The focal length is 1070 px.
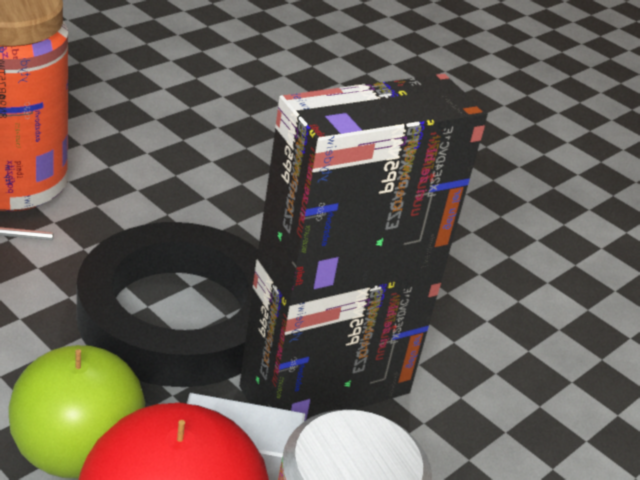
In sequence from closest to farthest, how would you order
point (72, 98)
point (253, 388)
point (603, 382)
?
point (253, 388)
point (603, 382)
point (72, 98)

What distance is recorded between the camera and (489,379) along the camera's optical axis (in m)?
0.610

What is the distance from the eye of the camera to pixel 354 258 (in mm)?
499

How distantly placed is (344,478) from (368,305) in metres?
0.170

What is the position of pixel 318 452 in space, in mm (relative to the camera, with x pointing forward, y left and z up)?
(371, 1, -74)

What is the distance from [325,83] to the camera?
0.854 m

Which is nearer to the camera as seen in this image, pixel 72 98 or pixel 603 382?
pixel 603 382

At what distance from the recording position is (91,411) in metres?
0.480

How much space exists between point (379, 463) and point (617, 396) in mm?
285

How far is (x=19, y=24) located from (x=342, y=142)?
0.780ft

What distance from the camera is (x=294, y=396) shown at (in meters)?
0.542

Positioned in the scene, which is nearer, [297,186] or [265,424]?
[297,186]

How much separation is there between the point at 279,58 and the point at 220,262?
294 millimetres

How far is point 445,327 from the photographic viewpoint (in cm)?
64.0

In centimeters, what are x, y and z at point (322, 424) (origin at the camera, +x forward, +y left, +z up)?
(38.2, -0.1, -6.6)

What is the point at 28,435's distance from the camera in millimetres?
482

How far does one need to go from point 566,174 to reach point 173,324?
34.2 cm

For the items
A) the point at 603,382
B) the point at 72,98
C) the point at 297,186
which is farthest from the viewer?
the point at 72,98

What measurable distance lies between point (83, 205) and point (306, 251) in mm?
250

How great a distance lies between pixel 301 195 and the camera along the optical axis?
46.6 centimetres

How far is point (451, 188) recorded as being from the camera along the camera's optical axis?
50.2 centimetres

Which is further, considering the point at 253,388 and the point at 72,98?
the point at 72,98

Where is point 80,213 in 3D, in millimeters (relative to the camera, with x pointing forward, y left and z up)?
(676, 151, 17)
